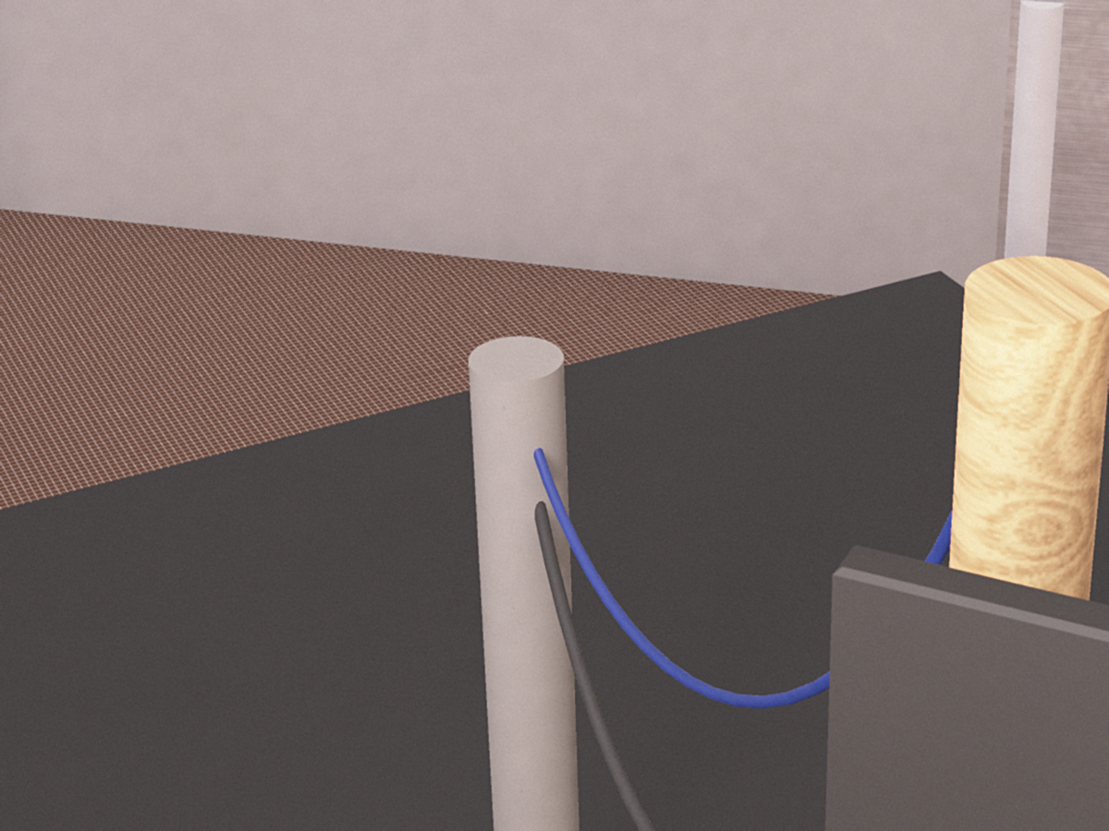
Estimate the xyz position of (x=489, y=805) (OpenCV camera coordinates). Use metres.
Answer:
(-0.026, 0.154, 1.003)

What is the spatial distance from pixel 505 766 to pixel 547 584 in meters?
0.069

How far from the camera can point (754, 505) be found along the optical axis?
3.906 feet

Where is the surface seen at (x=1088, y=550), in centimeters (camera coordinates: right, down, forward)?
(10.1, 2.6, 48.0)

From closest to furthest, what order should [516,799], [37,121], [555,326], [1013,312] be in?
[1013,312], [516,799], [555,326], [37,121]

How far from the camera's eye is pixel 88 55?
10.573ft

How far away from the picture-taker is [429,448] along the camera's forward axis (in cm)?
124.6

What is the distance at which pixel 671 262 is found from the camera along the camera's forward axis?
123.23 inches

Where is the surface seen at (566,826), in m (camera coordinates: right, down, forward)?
(0.004, 0.129, 0.795)

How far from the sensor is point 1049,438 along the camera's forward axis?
0.461m

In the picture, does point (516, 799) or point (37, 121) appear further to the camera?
point (37, 121)

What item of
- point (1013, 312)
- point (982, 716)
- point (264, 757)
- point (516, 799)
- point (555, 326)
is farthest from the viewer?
point (555, 326)

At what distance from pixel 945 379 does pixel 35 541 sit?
45.9 cm

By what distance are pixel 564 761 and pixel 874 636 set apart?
0.437 metres

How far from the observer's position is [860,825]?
371mm

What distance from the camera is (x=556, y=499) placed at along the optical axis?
719 mm

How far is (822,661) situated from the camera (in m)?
1.080

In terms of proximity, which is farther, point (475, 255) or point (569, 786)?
point (475, 255)

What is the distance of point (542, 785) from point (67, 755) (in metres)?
0.324

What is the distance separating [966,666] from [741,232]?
2.750 metres

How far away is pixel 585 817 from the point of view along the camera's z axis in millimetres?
994
